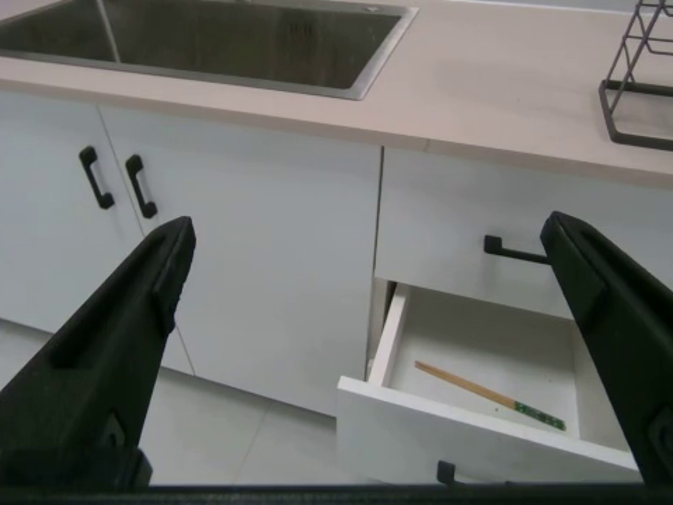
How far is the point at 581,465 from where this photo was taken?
1.582 feet

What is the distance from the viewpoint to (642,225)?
0.50 meters

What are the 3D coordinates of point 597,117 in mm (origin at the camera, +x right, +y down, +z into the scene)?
(305, -158, 530)

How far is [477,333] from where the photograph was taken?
2.630 ft

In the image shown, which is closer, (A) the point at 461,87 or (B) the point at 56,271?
(A) the point at 461,87

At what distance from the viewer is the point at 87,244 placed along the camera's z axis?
80.8 cm

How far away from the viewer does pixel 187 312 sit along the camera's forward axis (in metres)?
0.85

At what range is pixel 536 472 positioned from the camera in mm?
515

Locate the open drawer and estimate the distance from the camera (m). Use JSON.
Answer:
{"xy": [488, 385], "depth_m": 0.729}

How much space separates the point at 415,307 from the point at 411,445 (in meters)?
0.31

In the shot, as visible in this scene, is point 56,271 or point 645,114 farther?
point 56,271

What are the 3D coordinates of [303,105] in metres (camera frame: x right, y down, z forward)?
(-0.039, -0.173, 0.543)

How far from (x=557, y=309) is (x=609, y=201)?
0.563ft

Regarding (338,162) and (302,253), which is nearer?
(338,162)

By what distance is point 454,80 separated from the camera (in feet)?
2.00

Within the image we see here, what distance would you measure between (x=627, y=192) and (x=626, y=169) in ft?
0.14

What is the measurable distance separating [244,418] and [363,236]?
0.62m

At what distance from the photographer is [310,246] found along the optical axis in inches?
25.82
